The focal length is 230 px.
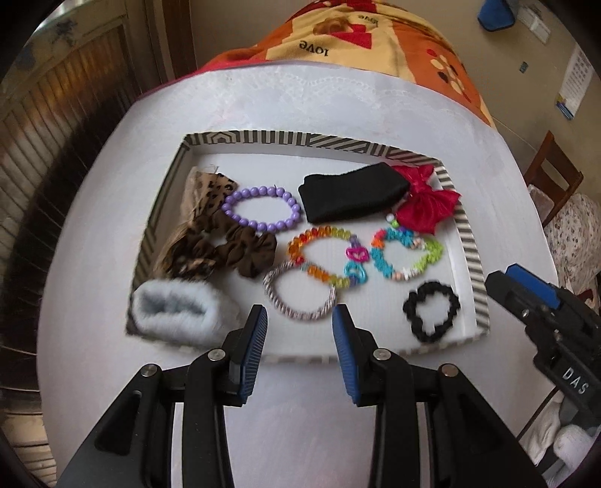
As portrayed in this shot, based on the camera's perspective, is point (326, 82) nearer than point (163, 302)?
No

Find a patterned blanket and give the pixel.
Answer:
(357, 38)

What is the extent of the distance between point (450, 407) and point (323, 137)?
0.266m

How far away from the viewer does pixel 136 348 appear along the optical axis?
161mm

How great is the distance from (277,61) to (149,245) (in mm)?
331

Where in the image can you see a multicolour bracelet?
[323, 235]

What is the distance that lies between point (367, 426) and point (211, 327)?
159mm

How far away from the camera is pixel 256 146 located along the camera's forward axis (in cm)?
25.2

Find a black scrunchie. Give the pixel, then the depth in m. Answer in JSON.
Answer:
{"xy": [432, 327], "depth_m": 0.197}

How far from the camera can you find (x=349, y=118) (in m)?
0.275

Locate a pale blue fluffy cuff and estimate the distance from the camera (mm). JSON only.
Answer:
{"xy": [177, 312], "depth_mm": 149}

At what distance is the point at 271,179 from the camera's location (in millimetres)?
248

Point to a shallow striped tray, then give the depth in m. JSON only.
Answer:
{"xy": [466, 233], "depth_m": 0.216}

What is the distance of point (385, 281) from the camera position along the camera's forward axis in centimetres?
21.3

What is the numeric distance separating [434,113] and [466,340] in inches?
13.61

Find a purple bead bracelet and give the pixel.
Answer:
(263,225)

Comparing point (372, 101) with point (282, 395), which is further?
point (372, 101)

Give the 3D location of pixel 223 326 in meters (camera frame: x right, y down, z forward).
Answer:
(-0.051, 0.049, 0.141)

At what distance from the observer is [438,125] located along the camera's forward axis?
291mm

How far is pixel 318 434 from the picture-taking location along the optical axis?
0.495ft

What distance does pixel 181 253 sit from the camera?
0.546 feet

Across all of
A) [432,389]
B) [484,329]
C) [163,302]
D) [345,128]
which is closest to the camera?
[432,389]

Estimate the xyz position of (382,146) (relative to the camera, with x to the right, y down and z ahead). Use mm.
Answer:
(100, -128, 248)
